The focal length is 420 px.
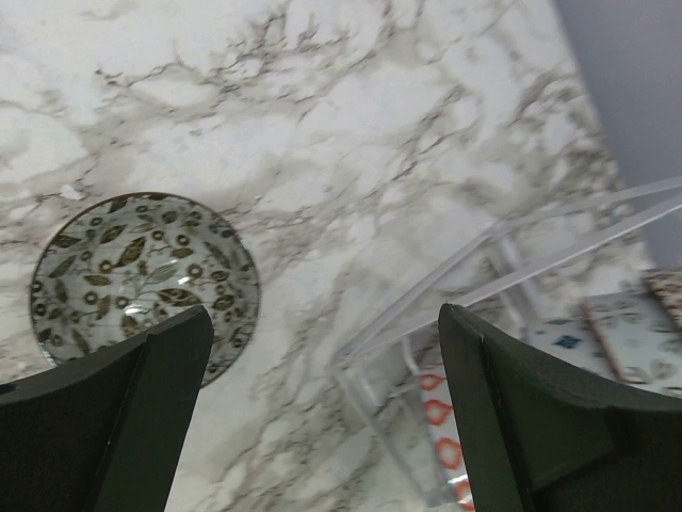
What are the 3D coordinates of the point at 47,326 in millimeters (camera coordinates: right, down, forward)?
(-154, 34, 214)

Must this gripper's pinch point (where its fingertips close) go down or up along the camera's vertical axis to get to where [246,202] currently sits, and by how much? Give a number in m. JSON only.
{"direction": "up", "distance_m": 0.063}

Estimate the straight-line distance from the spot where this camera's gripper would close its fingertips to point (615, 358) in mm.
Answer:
159

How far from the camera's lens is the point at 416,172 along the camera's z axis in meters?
0.374

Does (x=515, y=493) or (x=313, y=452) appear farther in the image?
(x=313, y=452)

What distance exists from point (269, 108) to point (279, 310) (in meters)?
0.156

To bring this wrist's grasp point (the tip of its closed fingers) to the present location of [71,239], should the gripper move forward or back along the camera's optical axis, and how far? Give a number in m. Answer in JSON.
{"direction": "forward", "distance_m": 0.072}

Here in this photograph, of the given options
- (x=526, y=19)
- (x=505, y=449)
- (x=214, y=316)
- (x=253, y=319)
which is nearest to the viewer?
(x=505, y=449)

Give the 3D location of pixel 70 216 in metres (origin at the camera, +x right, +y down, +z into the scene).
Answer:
(-0.175, -0.029, 0.265)

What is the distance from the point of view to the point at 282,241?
1.052ft

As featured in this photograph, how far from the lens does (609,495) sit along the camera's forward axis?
0.060m

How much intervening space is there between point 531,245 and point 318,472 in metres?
0.297

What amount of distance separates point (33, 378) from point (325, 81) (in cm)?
31.3

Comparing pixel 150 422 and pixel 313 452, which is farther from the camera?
pixel 313 452

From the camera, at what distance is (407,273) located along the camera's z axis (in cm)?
36.5

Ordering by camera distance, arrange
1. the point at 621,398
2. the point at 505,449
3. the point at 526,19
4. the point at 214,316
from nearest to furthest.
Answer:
1. the point at 621,398
2. the point at 505,449
3. the point at 214,316
4. the point at 526,19

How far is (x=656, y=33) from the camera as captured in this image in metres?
0.441

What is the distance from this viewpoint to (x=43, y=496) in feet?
0.225

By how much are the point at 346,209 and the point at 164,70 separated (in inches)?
6.55

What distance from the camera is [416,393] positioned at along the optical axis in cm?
36.2

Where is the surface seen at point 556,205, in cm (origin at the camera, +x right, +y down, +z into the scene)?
(22.8, -6.0, 44.6)

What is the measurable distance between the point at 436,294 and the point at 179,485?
0.816ft

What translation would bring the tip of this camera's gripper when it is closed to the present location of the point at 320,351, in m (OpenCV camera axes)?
(-0.012, 0.052, 0.179)

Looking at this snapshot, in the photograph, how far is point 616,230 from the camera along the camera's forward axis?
0.845 feet

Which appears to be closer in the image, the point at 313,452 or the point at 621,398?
the point at 621,398

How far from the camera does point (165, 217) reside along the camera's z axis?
0.255 metres

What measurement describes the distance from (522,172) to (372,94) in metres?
0.181
